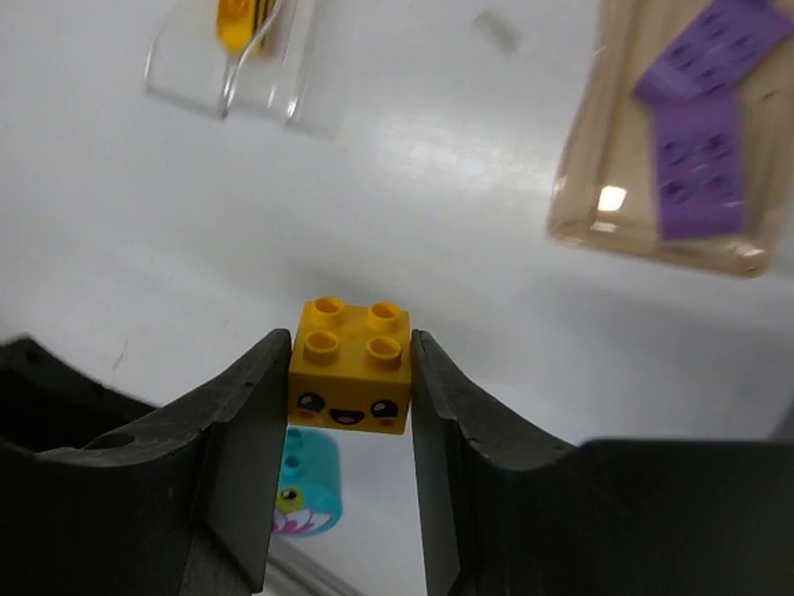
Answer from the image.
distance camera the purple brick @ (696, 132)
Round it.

9 inches

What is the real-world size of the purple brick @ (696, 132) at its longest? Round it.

2 inches

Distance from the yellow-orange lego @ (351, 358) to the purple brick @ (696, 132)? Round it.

7 inches

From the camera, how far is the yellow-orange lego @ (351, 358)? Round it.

5 inches

